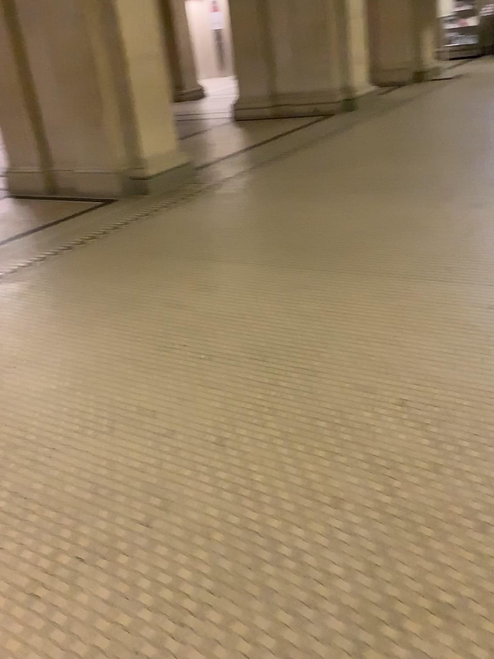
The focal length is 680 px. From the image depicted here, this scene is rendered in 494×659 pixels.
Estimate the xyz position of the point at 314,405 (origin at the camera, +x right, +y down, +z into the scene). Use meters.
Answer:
(0.25, 0.28, 2.55)

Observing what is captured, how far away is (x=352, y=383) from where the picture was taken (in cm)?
267

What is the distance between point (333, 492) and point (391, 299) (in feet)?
4.87

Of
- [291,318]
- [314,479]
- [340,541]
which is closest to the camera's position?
[340,541]

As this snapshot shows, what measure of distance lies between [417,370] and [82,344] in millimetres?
1599

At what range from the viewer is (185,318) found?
345 centimetres

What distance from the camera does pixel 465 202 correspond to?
15.4ft

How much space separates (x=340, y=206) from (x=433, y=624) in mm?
3704

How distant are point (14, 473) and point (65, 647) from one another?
2.77 feet

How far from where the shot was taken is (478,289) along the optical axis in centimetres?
333

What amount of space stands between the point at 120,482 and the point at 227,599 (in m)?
0.64

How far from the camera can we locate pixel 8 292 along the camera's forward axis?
418 cm

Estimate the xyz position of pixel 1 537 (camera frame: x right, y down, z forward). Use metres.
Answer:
(-0.74, 0.63, 2.07)

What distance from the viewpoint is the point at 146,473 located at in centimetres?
228

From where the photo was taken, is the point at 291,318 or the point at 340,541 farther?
the point at 291,318

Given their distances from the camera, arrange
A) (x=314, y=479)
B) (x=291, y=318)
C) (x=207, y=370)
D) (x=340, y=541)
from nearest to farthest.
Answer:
1. (x=340, y=541)
2. (x=314, y=479)
3. (x=207, y=370)
4. (x=291, y=318)

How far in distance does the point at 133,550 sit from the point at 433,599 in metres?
0.82

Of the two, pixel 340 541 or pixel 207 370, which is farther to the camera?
pixel 207 370

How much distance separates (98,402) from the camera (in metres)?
2.77

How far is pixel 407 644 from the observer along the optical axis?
1.57 m

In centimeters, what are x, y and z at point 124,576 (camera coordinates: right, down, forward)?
(-33, 67, 186)

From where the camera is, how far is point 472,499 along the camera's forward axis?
1.98m
